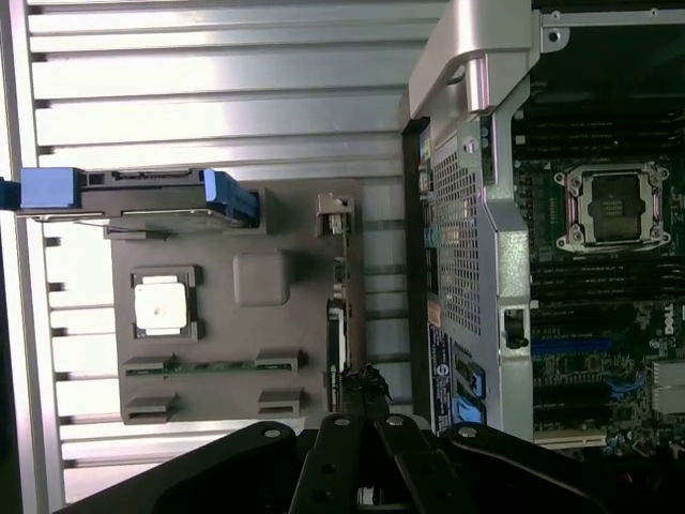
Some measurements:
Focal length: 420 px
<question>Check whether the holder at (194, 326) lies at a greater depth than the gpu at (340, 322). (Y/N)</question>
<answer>Y</answer>
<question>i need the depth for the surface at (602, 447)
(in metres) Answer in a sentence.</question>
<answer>The surface at (602, 447) lies at roughly 0.365 m from the camera.</answer>
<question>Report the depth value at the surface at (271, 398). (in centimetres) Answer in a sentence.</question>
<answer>In camera coordinates, the surface at (271, 398) has a depth of 35.3 cm.</answer>
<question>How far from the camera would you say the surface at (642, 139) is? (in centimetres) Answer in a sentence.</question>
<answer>The distance from the camera to the surface at (642, 139) is 35.9 cm.</answer>
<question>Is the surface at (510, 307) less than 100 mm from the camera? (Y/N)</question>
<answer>N</answer>
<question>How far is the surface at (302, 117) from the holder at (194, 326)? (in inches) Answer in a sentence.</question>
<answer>Between the surface at (302, 117) and the holder at (194, 326), the distance is 7.9 in.</answer>
